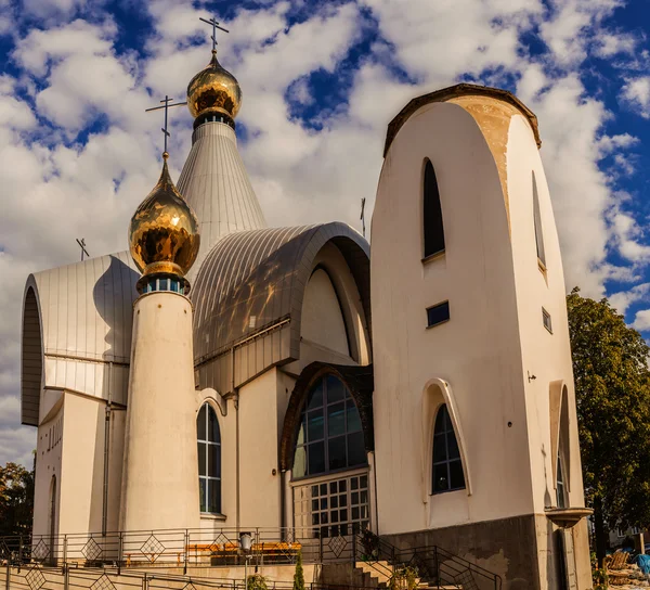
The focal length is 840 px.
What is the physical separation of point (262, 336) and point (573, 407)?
818cm

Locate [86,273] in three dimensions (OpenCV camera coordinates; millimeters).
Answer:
(-6885, -609, 24219)

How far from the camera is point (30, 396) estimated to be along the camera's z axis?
2697 cm

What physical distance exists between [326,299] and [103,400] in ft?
23.5

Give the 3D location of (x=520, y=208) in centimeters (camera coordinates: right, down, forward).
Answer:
(405, -178, 1739)

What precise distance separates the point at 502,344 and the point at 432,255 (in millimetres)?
2773

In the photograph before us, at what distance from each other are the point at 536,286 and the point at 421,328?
8.27ft

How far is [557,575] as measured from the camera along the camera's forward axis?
15.2 metres

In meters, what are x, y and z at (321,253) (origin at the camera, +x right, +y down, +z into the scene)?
(-0.11, -1.25, 25.09)

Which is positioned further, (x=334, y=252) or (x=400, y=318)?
(x=334, y=252)

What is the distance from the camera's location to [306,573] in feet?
54.0

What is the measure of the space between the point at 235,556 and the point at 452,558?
454 cm

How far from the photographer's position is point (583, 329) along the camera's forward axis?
25.1 meters

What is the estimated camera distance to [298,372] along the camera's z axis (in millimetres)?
22500

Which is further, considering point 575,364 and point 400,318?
point 575,364

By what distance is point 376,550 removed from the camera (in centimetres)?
1717

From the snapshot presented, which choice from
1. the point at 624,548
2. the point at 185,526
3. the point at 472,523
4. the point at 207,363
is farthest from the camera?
the point at 624,548

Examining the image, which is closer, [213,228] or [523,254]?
[523,254]

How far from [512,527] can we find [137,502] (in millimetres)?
8327

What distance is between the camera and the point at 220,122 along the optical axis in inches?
1294

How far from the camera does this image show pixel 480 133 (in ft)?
57.7

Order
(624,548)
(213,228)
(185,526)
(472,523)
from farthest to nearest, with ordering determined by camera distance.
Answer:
(624,548), (213,228), (185,526), (472,523)

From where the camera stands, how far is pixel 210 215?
28.7 meters
